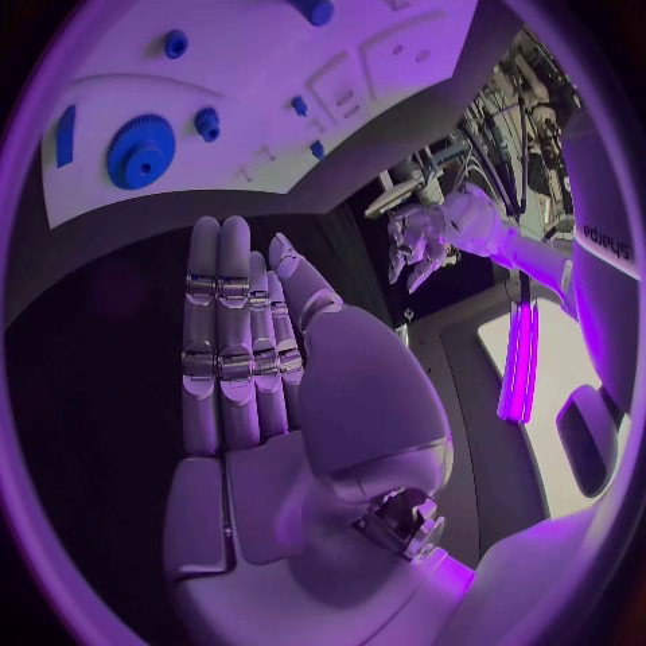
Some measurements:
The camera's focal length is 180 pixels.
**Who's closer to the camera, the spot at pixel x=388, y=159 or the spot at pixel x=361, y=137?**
the spot at pixel x=361, y=137

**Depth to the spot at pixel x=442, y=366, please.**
1851 mm

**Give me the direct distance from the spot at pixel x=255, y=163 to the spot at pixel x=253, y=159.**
9 mm

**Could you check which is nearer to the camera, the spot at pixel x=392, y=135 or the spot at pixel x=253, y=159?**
the spot at pixel x=253, y=159

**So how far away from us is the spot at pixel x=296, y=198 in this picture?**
434 mm

